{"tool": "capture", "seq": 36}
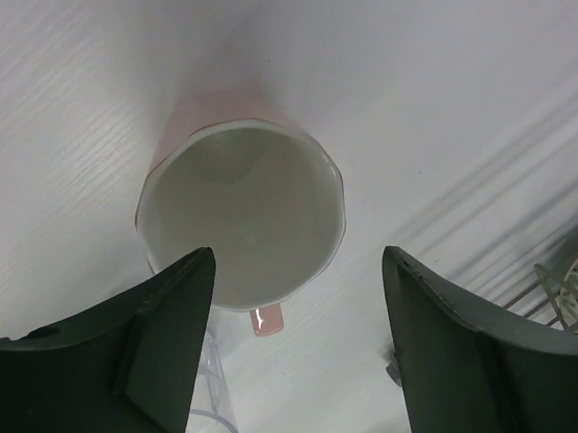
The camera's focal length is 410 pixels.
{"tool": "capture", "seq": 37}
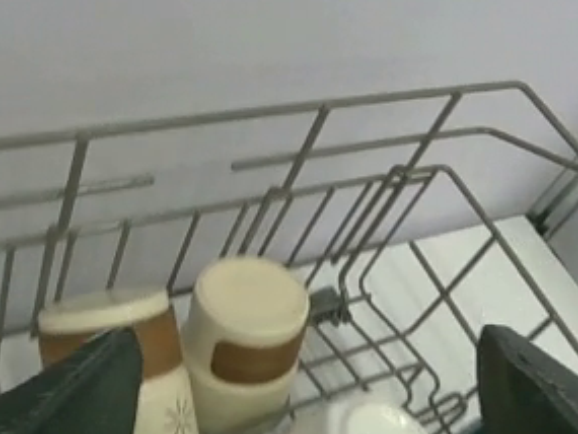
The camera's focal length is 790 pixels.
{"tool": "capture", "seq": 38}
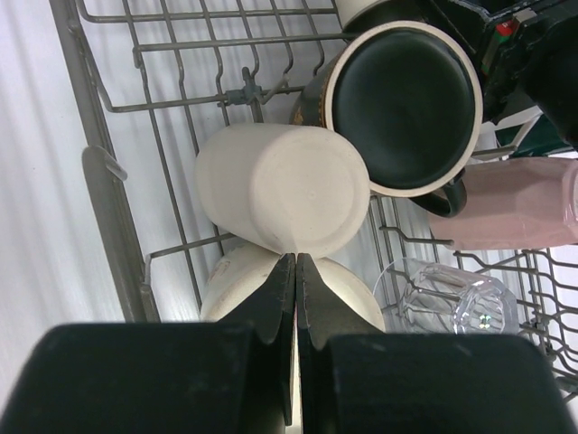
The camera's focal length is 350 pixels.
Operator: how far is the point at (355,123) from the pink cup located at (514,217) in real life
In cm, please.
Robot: 16.7 cm.
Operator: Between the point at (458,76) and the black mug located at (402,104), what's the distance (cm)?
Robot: 4.2 cm.
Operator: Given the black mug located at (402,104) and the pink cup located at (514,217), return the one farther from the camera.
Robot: The pink cup.
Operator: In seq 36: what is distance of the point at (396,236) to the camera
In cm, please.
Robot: 31.8 cm.
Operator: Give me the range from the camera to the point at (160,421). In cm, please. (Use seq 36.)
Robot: 9.6 cm.
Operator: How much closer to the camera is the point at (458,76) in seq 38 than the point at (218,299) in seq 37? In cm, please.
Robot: 21.3 cm.
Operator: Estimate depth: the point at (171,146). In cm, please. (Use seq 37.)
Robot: 46.1 cm.
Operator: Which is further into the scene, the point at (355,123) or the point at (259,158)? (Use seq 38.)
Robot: The point at (355,123).
